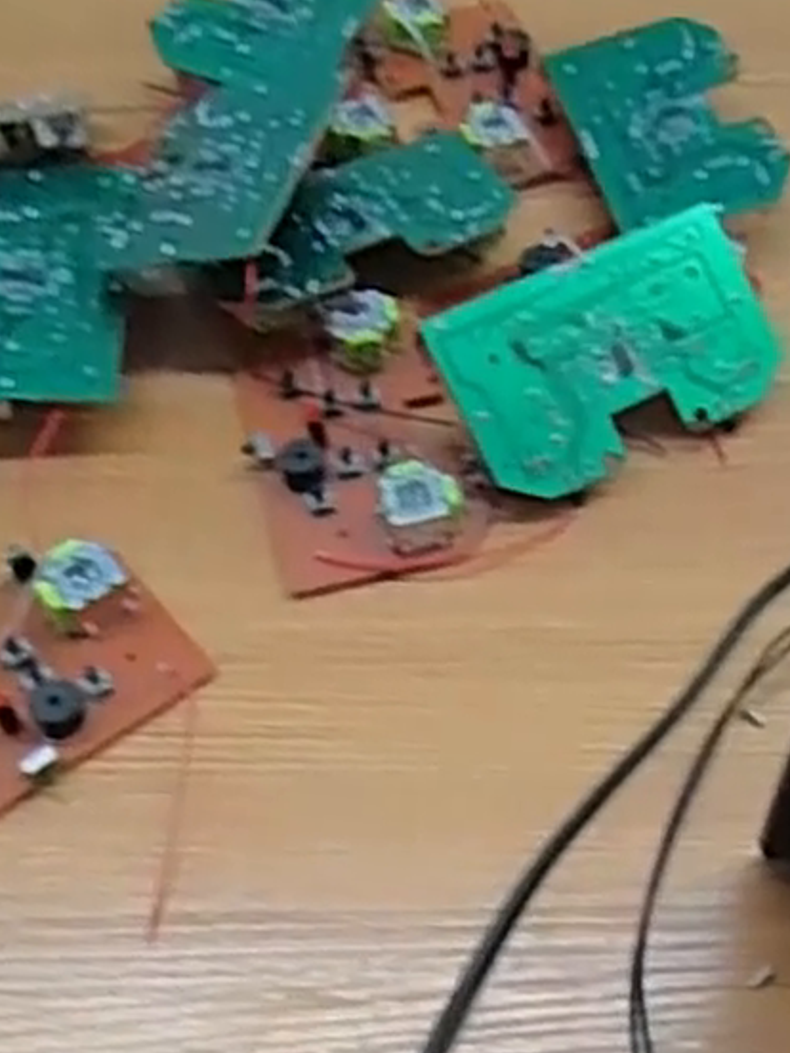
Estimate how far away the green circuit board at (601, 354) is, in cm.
37.3
